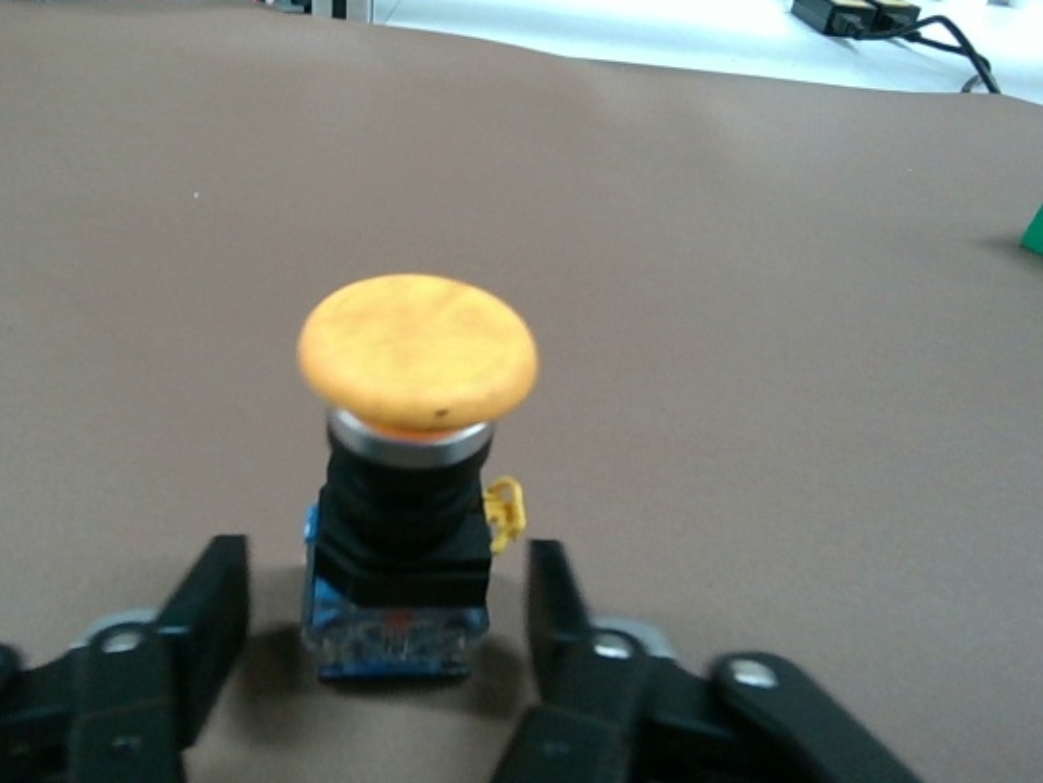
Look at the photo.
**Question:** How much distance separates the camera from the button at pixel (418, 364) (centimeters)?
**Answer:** 11.2 cm

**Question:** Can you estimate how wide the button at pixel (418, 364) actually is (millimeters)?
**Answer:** 38 mm

